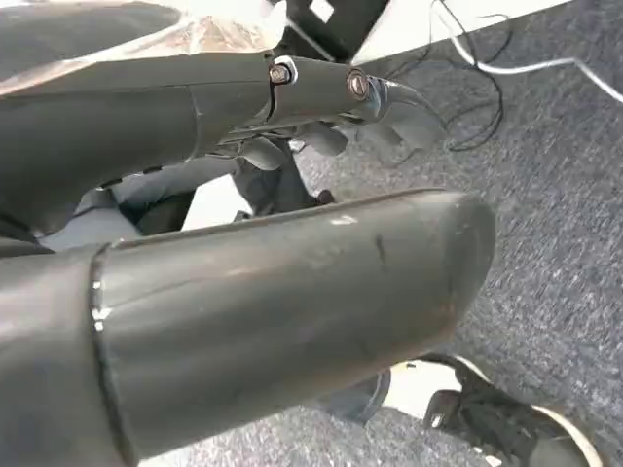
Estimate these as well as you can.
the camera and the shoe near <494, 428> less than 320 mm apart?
no

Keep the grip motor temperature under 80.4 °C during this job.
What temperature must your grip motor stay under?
80.4 °C

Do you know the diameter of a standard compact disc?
A standard compact disc is 12 centimetres across.

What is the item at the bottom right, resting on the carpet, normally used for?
It is a shoe, worn to protect and support a foot while walking.

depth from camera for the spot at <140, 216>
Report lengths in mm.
Somewhere near 804 mm.

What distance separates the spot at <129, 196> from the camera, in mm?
Its depth is about 773 mm.

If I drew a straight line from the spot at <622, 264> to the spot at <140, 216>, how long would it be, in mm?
Close to 791 mm.

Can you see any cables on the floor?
Yes, near the top right.

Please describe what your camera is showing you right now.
Large dark grey robotic fingers fill much of the view, reaching in from the left above a speckled grey carpet. A light cable and a dark one lie on the floor near the top right, and a dark shoe with a pale sole is at the bottom right. Some clear plastic-like material is visible at the top left.

